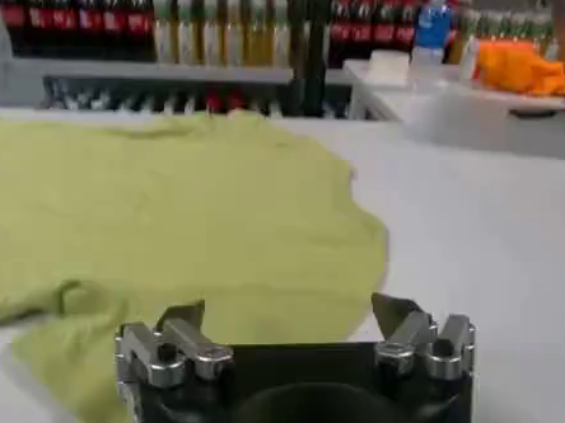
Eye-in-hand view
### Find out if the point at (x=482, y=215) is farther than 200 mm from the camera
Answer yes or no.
yes

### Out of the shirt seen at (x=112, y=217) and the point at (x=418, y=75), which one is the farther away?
the point at (x=418, y=75)

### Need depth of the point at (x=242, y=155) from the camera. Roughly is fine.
approximately 533 mm

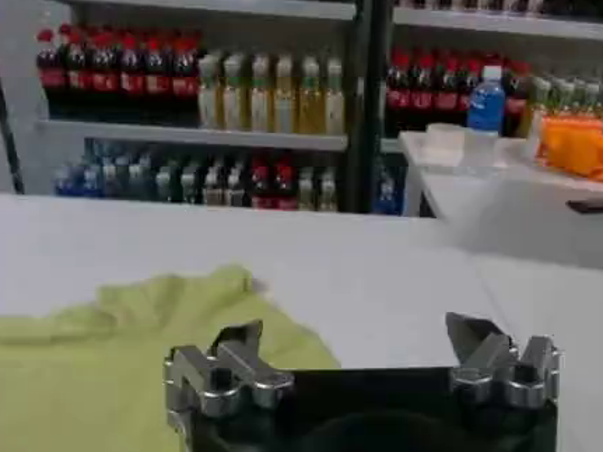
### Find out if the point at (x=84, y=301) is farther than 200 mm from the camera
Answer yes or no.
yes

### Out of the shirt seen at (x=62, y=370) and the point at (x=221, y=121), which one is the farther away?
the point at (x=221, y=121)

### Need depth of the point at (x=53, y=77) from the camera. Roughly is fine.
approximately 1359 mm

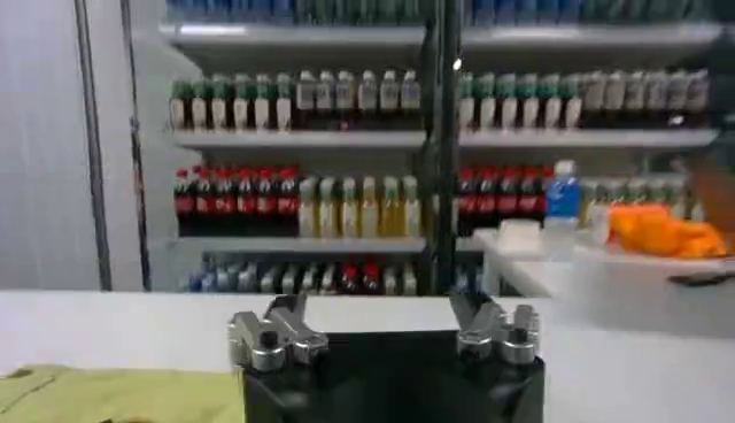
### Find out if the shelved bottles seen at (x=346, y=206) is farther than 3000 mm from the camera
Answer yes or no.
no

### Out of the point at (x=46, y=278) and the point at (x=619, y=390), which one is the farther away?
the point at (x=46, y=278)

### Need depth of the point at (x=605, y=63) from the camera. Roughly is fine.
approximately 1454 mm

